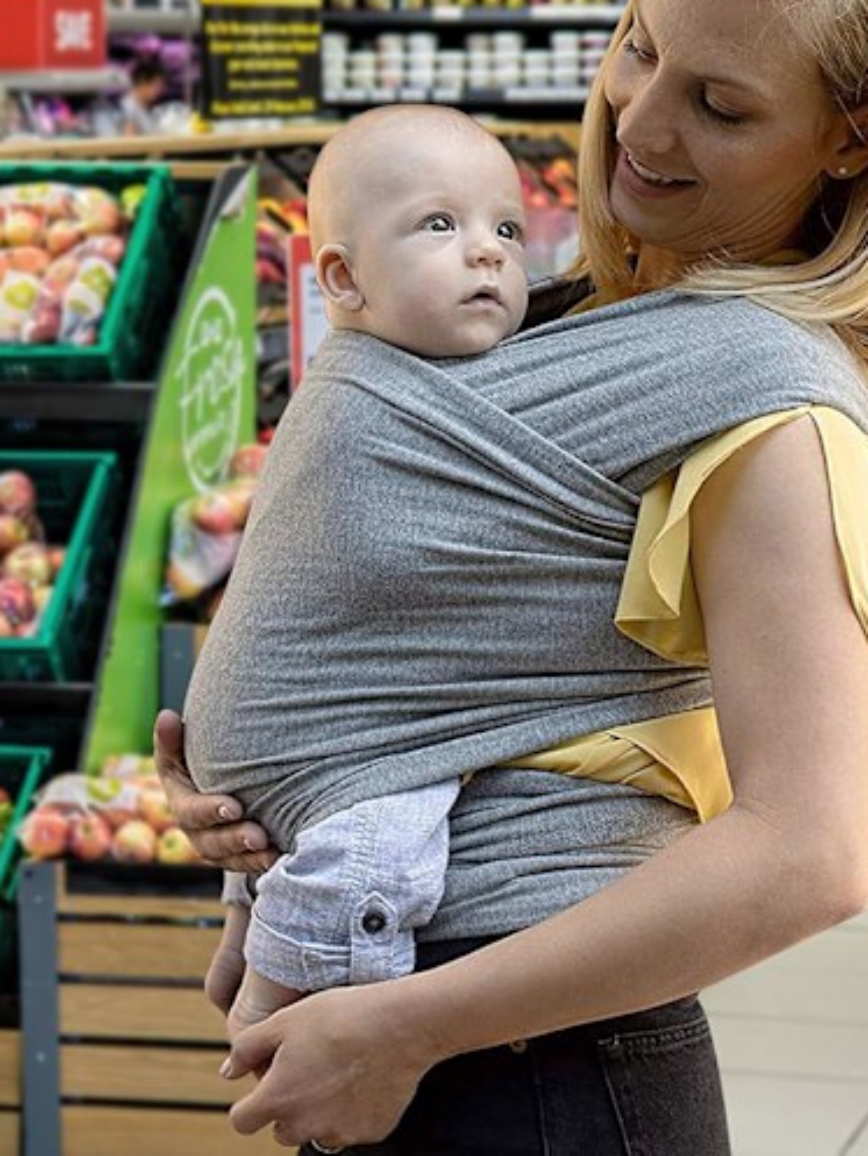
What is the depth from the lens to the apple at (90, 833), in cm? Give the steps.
Edge pixels: (90, 811), (90, 861)
Real size across the view ≈ 6.9 cm
Apparent size = 861 − 811 = 50 px
Focal length ≈ 2710 px
Distance from the camera = focal length × real size / apparent size = 2710 × 6.9 / 50 = 374.0 cm
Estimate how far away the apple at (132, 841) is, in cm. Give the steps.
Edge pixels: (112, 841), (158, 841)
Real size across the view ≈ 6.3 cm
Apparent size = 158 − 112 = 46 px
Distance from the camera = focal length × real size / apparent size = 2710 × 6.3 / 46 = 371.2 cm
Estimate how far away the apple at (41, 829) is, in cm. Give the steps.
Edge pixels: (45, 805), (44, 860)
Real size across the view ≈ 7.5 cm
Apparent size = √((45 − 44)² + (860 − 805)²) = 55 px
Distance from the camera = focal length × real size / apparent size = 2710 × 7.5 / 55 = 369.5 cm
